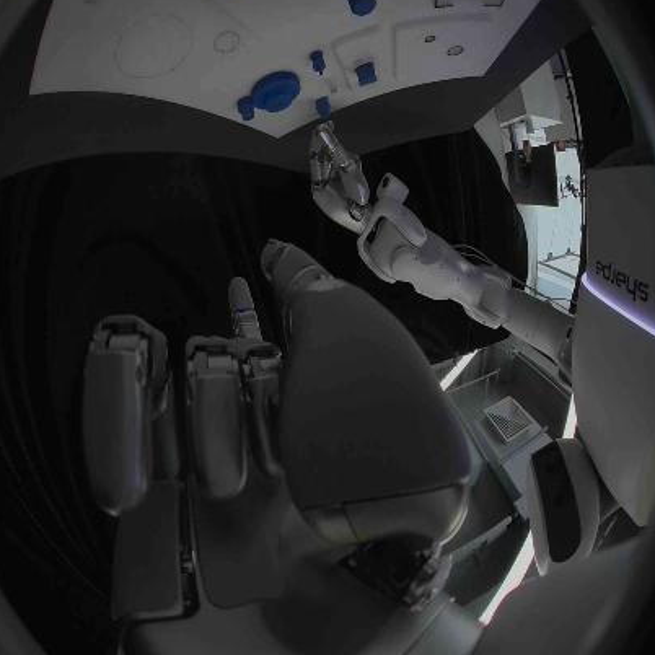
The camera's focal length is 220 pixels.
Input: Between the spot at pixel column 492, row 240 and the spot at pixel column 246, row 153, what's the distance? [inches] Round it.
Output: 66 in
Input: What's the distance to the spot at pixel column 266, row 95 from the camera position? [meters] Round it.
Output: 0.19 m
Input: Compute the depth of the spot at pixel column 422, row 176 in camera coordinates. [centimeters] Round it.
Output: 108 cm
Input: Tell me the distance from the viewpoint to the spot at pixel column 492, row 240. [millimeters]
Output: 1314 mm
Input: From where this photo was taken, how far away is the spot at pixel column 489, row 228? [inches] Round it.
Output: 50 in
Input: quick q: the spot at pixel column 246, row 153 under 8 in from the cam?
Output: no
